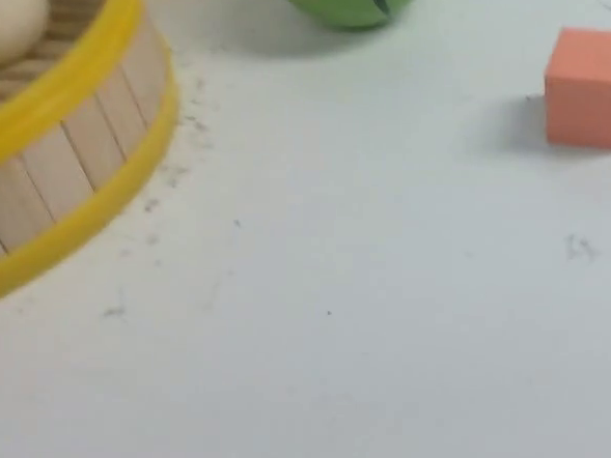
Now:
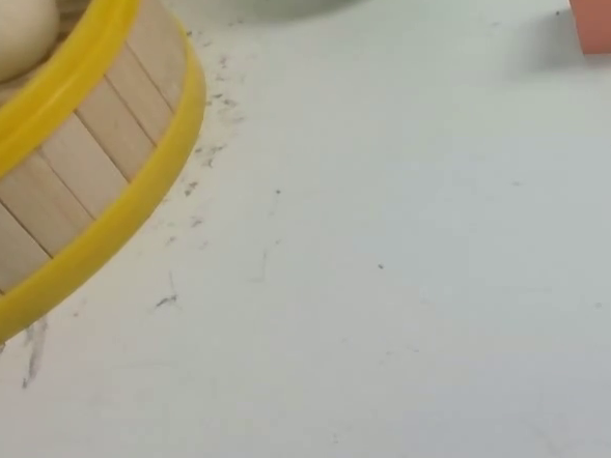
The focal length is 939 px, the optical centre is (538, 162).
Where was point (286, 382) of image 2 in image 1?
[222, 414]
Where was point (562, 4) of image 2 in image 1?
[534, 92]
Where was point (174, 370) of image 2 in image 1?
[113, 385]
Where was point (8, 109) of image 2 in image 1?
[0, 112]
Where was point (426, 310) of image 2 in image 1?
[367, 365]
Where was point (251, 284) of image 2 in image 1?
[200, 312]
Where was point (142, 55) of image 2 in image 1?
[130, 73]
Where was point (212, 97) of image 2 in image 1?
[184, 118]
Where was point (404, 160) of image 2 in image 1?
[364, 215]
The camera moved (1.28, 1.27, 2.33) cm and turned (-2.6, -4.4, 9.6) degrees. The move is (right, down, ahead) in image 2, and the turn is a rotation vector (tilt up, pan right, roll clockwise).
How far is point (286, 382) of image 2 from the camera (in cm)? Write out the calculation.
In image 1: (222, 414)
Lens distortion: small
Corrected for the turn = (222, 414) rotated by (2.6, 4.4, -9.6) degrees = (344, 406)
Parallax in x = 344 - 286 = 58 px
Pixels from centre = 344 - 538 = -194 px
Depth = (focal length * move right - pixels from centre * move ahead) / parallax = (939 * 1.28 - (-194) * 2.33) / 58 = (1201.92 - (-452.02)) / 58 = 1653.94 / 58 = 28.5 cm
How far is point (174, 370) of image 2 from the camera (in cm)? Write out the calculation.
In image 1: (113, 385)
Lens distortion: small
Corrected for the turn = (113, 385) rotated by (2.6, 4.4, -9.6) degrees = (238, 394)
Parallax in x = 238 - 174 = 64 px
Pixels from centre = 238 - 538 = -300 px
Depth = (focal length * move right - pixels from centre * move ahead) / parallax = (939 * 1.28 - (-300) * 2.33) / 64 = (1201.92 - (-699)) / 64 = 1900.92 / 64 = 29.7 cm
